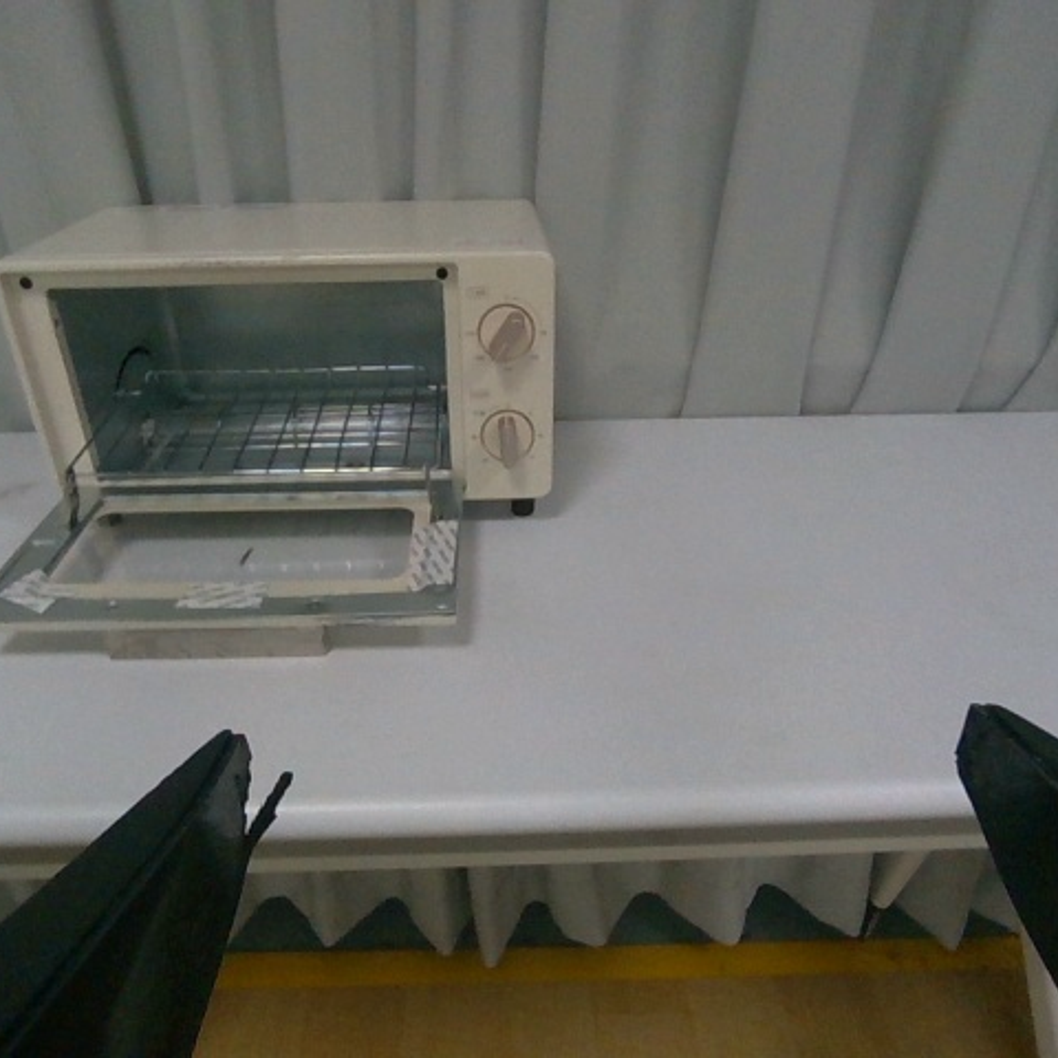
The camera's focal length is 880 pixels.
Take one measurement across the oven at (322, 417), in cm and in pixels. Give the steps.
Actual size ≈ 35.4 cm
Edge pixels: (34, 417), (552, 417)
Size in pixels = 552 - 34 = 518 px
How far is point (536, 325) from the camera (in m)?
0.584
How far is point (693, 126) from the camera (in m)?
0.692
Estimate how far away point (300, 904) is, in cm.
95.9
